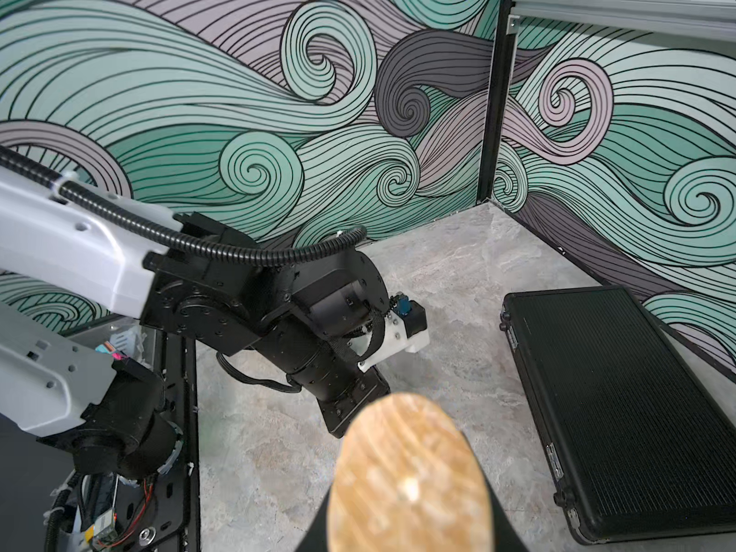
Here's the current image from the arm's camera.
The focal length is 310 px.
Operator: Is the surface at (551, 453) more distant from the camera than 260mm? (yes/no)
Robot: Yes.
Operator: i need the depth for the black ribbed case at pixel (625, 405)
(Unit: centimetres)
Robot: 35.0
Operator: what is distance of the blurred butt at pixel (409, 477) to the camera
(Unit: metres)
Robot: 0.071
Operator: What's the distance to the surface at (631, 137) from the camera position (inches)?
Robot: 19.1
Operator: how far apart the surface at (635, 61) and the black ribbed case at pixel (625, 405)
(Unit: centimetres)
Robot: 49.3
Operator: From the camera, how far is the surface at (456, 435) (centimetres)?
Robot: 7.9
